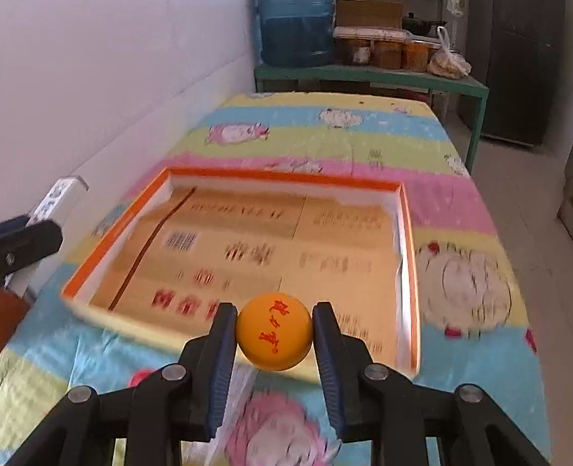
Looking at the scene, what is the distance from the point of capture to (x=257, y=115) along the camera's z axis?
0.624 m

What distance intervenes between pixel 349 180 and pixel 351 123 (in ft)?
0.871

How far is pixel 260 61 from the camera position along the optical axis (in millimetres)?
1017

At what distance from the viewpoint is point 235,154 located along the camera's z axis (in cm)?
48.4

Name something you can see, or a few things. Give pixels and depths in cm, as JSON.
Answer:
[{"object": "orange ball", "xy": [275, 331], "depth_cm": 11.3}]

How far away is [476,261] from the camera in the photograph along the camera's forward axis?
290mm

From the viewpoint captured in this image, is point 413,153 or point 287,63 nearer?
point 413,153

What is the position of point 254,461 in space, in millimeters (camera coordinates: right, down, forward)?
(-20, 149, 167)

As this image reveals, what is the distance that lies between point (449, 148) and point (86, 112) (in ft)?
1.876

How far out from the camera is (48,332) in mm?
235

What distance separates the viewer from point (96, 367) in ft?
0.702

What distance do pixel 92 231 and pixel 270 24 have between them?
93.2 centimetres

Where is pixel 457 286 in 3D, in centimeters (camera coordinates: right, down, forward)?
(16.3, 5.2, 26.8)

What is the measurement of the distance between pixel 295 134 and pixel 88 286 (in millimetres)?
412

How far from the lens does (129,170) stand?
0.437 metres

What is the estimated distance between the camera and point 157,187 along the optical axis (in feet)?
1.246

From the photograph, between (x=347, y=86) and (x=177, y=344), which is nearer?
(x=177, y=344)

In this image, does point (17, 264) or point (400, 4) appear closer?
point (17, 264)
